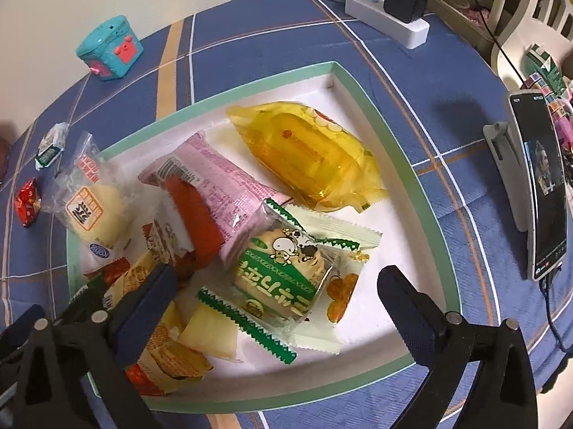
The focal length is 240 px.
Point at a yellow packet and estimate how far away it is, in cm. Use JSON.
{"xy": [306, 149], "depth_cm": 14.0}
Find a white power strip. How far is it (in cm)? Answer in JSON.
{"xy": [365, 6], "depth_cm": 22.6}
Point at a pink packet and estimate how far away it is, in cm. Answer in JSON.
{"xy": [231, 195], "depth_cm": 14.8}
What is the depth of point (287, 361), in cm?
10.8
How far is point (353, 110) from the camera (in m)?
0.187
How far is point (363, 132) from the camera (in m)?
0.183
